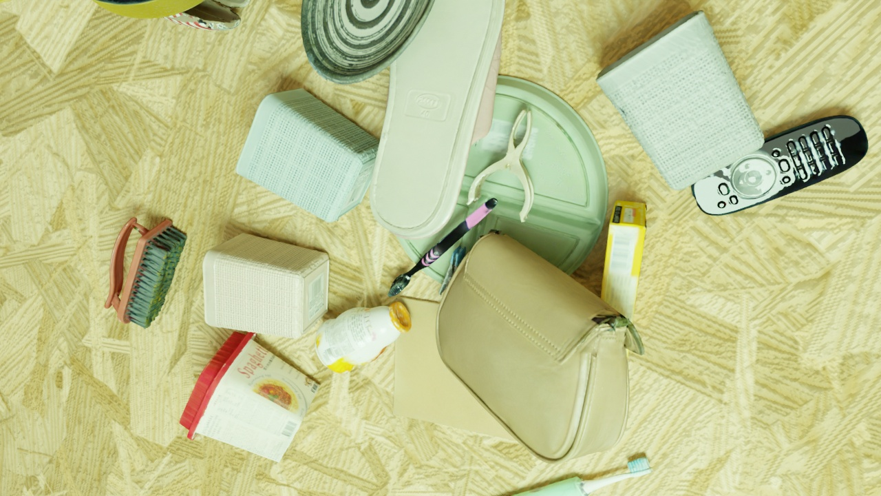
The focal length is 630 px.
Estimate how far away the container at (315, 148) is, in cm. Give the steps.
Edges: (252, 122), (369, 186)
Real size parallel to the image plane: about 13.4 cm
Size in the image = sqrt((369 - 252)^2 + (186 - 122)^2) = 133 px
Distance from the camera = focal length * real size / size in the image = 630 * 13.4 / 133 = 63.5 cm
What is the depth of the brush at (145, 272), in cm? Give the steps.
Edges: (166, 218), (130, 322)
Real size parallel to the image plane: about 13.5 cm
Size in the image = sqrt((166 - 130)^2 + (322 - 218)^2) = 110 px
Distance from the camera = focal length * real size / size in the image = 630 * 13.5 / 110 = 77.3 cm
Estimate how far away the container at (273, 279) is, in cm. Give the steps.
Edges: (202, 283), (328, 283)
Real size parallel to the image plane: about 13.9 cm
Size in the image = 328 - 202 = 126 px
Distance from the camera = focal length * real size / size in the image = 630 * 13.9 / 126 = 69.5 cm
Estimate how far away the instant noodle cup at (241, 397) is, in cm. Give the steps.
Edges: (241, 333), (188, 438)
Real size parallel to the image plane: about 13.9 cm
Size in the image = sqrt((241 - 188)^2 + (438 - 333)^2) = 118 px
Distance from the camera = focal length * real size / size in the image = 630 * 13.9 / 118 = 74.2 cm
